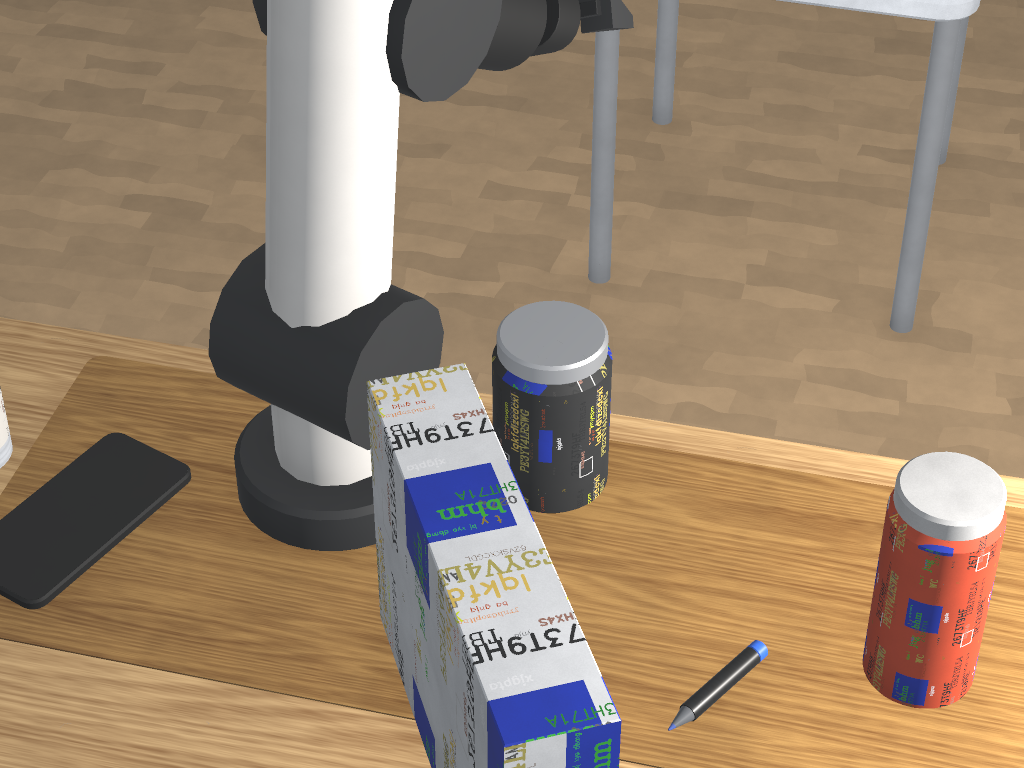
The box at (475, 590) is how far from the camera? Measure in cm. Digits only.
102
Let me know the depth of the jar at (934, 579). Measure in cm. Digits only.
114
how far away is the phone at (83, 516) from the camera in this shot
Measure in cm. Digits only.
133
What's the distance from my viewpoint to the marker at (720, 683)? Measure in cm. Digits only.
121
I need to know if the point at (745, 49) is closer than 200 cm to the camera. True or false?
False.
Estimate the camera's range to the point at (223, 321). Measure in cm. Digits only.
126
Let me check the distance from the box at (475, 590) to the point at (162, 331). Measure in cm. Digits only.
156
